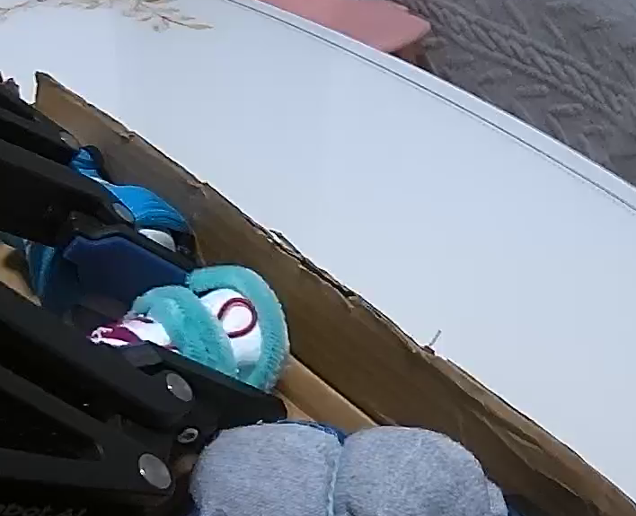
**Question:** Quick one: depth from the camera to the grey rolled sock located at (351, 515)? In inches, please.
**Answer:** ~4.7 inches

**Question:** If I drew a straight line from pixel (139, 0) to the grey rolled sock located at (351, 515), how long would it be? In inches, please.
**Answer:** ~17.2 inches

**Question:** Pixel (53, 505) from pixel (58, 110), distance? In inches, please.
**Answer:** ~7.7 inches

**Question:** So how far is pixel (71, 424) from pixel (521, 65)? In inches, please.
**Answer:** ~40.2 inches

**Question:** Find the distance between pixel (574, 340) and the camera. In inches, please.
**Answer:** ~9.0 inches

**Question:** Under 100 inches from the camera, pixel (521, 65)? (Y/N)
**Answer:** Y

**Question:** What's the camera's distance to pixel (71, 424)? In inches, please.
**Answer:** ~3.8 inches

